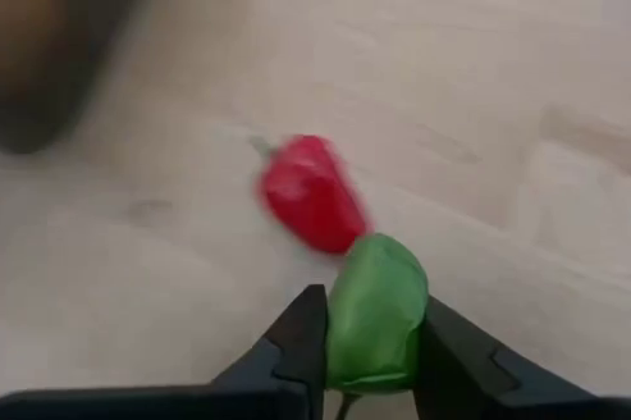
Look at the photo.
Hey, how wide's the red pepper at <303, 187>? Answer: ~23 mm
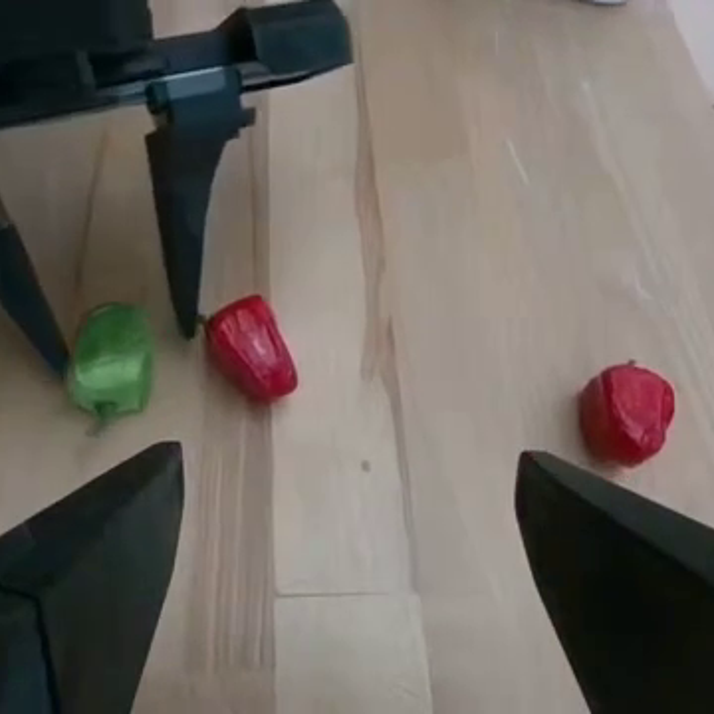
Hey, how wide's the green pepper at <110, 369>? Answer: ~26 mm
